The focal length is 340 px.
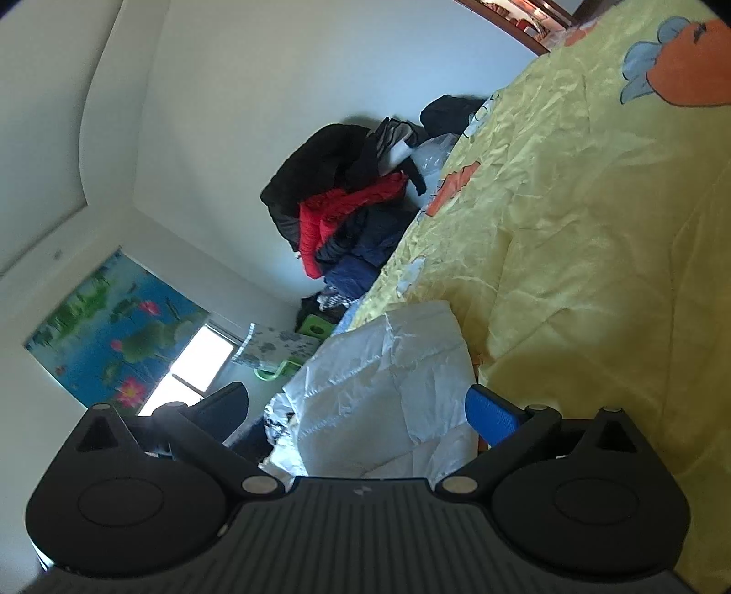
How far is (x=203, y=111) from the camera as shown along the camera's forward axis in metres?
1.890

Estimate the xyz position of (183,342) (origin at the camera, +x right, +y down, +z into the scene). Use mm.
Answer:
(-1348, 268, 2294)

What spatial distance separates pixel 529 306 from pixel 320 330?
2254mm

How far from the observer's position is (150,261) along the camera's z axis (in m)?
2.518

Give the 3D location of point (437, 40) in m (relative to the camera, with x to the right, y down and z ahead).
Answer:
(0.378, -1.340, 1.289)

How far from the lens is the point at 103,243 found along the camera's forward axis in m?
2.321

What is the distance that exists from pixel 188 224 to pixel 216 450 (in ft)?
10.145

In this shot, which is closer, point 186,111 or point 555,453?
point 555,453

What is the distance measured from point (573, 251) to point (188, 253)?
3.151 metres

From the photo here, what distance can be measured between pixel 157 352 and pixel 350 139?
1.953m

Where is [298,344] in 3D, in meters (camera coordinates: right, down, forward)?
(-0.432, 0.252, 2.245)

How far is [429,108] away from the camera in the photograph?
59.36 inches

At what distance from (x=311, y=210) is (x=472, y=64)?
3.682ft

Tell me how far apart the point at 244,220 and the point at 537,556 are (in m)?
2.688

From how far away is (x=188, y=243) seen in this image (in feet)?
9.202

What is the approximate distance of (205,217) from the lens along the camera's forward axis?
2.552 metres

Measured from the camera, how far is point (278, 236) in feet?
8.047

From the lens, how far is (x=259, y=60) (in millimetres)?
1573

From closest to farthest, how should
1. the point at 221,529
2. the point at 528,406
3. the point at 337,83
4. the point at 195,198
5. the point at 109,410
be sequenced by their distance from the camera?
the point at 221,529 → the point at 109,410 → the point at 528,406 → the point at 337,83 → the point at 195,198

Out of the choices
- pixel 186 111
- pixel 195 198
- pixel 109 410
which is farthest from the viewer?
pixel 195 198

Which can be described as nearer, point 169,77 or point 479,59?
point 479,59

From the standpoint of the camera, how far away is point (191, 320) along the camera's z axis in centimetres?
242.4

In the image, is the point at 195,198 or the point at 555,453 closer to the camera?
the point at 555,453
